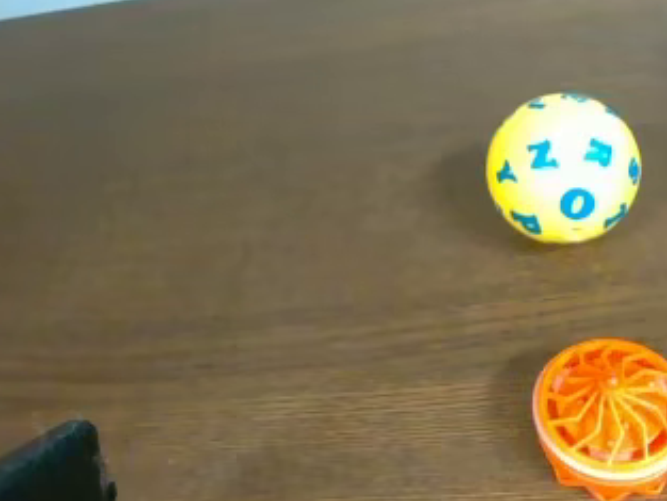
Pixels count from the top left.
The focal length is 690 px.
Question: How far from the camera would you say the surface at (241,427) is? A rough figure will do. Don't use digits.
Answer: Twenty-nine centimetres

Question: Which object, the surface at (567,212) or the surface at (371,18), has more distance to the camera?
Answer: The surface at (371,18)

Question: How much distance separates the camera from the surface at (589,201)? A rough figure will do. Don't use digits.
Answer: Twenty-six centimetres

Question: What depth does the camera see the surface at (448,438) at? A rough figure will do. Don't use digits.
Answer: Twenty-six centimetres

